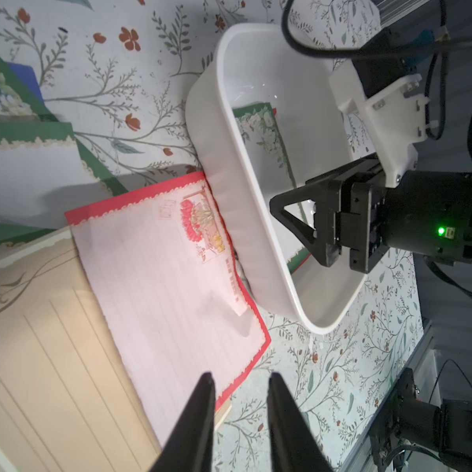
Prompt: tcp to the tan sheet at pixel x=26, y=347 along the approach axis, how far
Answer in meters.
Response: Approximately 0.033 m

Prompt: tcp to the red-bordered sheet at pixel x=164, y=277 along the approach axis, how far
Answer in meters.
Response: Approximately 0.095 m

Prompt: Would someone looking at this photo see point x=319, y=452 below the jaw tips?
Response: Yes

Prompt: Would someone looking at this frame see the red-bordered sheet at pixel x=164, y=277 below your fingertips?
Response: No

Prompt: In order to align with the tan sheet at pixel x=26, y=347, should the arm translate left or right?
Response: Left

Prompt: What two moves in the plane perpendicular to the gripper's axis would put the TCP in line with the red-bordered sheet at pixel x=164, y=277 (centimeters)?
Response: 5.4 cm to the left, 2.3 cm down

